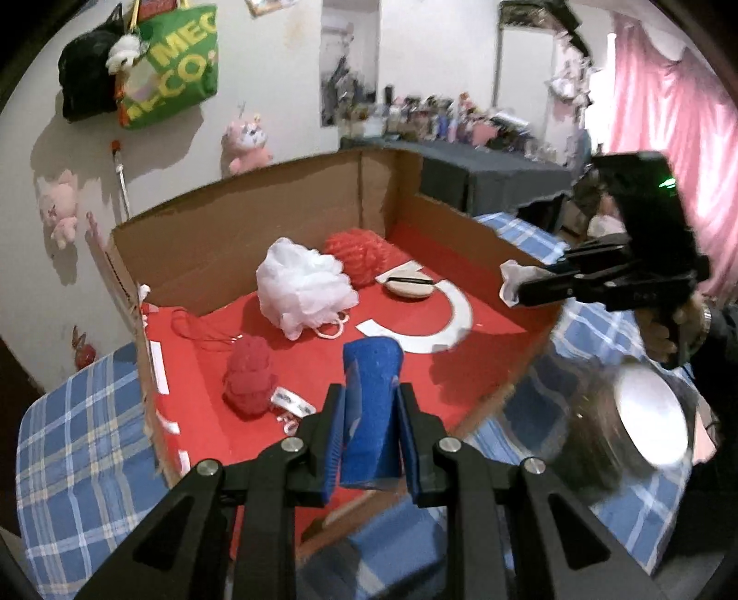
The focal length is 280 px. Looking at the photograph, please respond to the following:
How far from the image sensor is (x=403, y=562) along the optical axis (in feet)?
0.425

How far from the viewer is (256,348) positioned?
21.9 centimetres

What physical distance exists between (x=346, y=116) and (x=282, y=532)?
1.346 m

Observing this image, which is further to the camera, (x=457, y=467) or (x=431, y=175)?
(x=431, y=175)

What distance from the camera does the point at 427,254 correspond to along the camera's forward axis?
1.199ft

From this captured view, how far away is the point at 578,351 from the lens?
260mm

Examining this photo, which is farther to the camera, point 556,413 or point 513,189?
point 513,189

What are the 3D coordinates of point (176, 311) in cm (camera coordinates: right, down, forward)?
(-20.0, -0.9, 24.4)

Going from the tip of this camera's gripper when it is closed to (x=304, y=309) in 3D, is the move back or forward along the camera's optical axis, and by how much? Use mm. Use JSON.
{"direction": "forward", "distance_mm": 107}

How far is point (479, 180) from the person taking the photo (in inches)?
28.42

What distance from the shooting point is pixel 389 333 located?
0.272 metres

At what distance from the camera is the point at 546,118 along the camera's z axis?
3.838 ft

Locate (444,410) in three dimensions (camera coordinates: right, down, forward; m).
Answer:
(0.060, 0.072, 0.213)

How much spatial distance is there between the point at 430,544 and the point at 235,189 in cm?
33.5

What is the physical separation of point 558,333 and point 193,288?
0.412 metres

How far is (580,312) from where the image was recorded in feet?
1.014

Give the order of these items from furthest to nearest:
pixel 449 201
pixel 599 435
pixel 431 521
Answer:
pixel 449 201 > pixel 599 435 > pixel 431 521

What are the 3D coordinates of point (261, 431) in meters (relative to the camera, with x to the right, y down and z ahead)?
(-0.083, 0.085, 0.195)

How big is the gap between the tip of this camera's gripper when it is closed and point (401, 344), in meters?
0.137

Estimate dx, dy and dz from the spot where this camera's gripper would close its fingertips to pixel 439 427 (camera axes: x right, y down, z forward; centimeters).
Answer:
(2.4, 0.2, -4.1)

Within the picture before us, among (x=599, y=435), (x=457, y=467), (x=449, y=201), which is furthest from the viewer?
(x=449, y=201)

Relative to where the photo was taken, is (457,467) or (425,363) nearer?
(457,467)

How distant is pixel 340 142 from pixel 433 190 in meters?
0.575

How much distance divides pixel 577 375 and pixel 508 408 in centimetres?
10.6

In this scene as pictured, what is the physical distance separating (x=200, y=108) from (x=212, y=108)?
4.8cm

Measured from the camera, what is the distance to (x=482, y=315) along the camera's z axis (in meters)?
0.297

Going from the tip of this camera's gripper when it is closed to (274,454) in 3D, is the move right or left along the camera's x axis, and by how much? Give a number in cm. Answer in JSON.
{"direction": "left", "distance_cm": 2.8}
